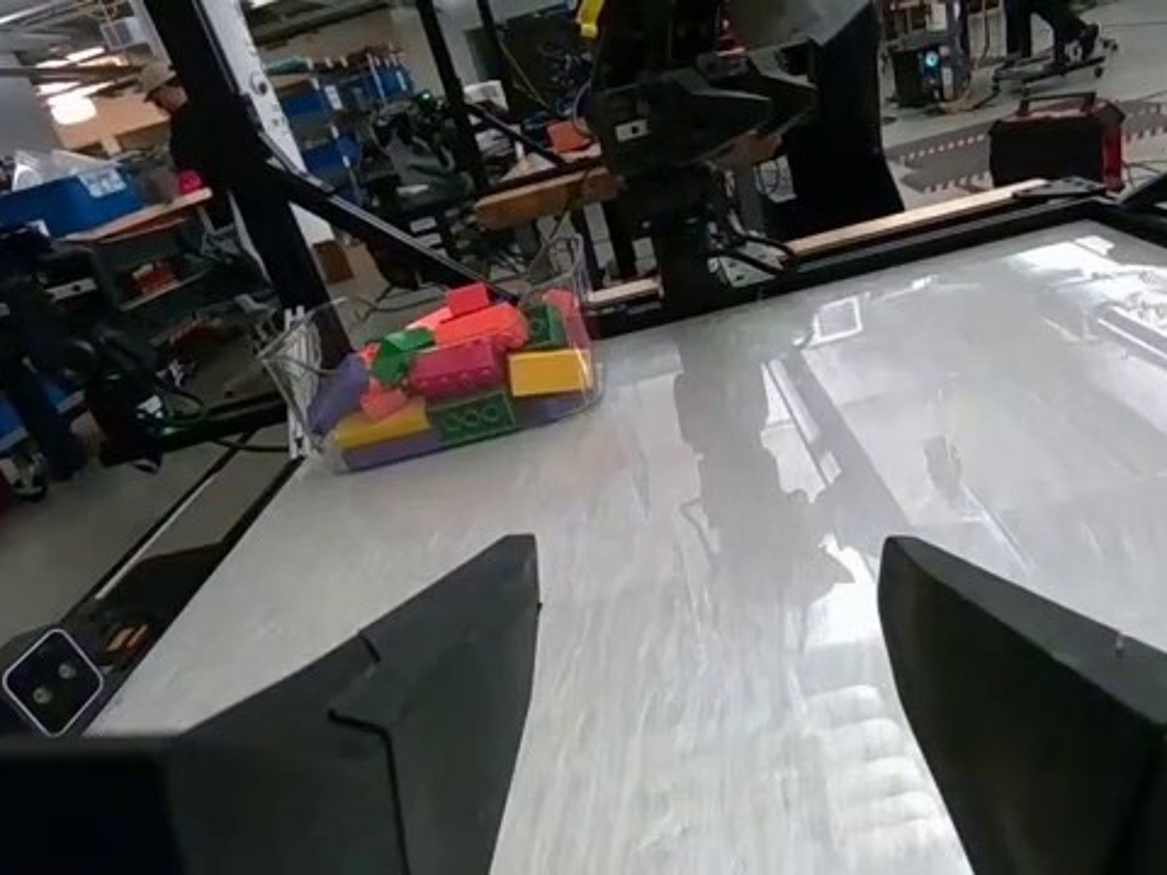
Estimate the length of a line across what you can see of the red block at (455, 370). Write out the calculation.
Real size ≈ 7.3 cm
Edges: (409, 380), (502, 361)
Size in pixels = √((502 - 409)² + (380 - 361)²) = 95 px
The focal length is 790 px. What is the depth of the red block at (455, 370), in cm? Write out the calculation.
Depth = focal length · real size / size in pixels = 790 · 7.3 / 95 = 60.7 cm
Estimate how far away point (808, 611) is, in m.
0.341
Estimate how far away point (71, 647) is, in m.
0.428
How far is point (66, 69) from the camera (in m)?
4.352
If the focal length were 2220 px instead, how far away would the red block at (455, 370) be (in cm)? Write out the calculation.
Depth = focal length · real size / size in pixels = 2220 · 7.3 / 95 = 170.6 cm
